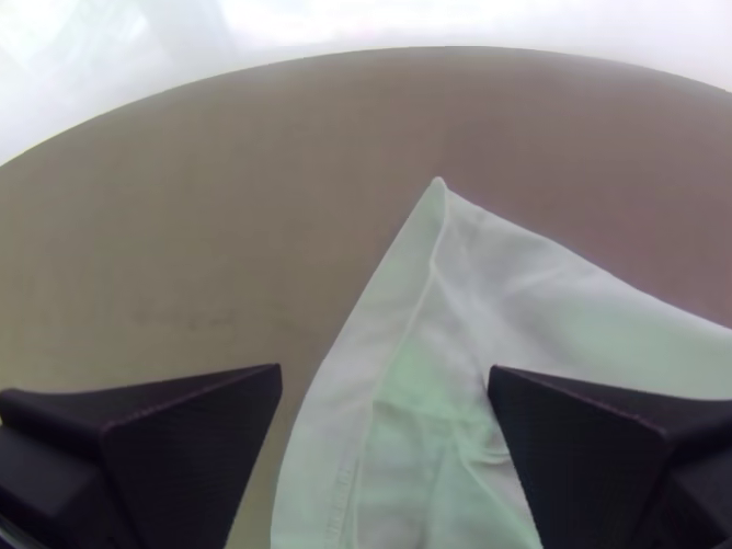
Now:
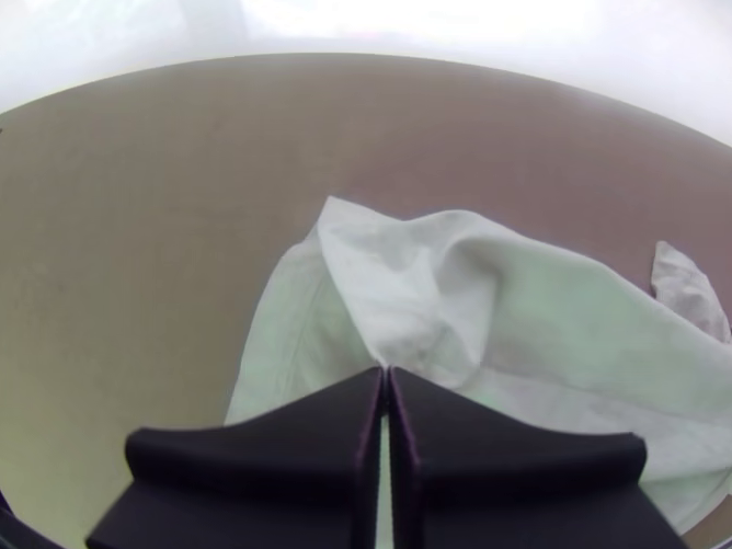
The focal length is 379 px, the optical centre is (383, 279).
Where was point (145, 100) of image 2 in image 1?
[100, 158]
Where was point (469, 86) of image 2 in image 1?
[530, 80]
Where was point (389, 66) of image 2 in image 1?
[419, 63]
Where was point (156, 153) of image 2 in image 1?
[118, 232]
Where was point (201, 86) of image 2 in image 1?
[164, 128]
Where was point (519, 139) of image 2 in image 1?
[607, 150]
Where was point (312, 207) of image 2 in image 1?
[339, 295]
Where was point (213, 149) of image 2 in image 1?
[187, 219]
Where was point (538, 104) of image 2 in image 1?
[617, 98]
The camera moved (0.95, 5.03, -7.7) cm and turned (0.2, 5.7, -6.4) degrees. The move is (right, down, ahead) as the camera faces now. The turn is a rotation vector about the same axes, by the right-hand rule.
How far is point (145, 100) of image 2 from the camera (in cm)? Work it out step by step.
Match in image 1: (100, 158)
Lens distortion: too large to triangulate
Depth by eye ≈ 23.7 cm
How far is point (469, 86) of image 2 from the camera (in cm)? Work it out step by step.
Match in image 1: (530, 80)
Lens distortion: too large to triangulate
Depth by eye ≈ 27.4 cm
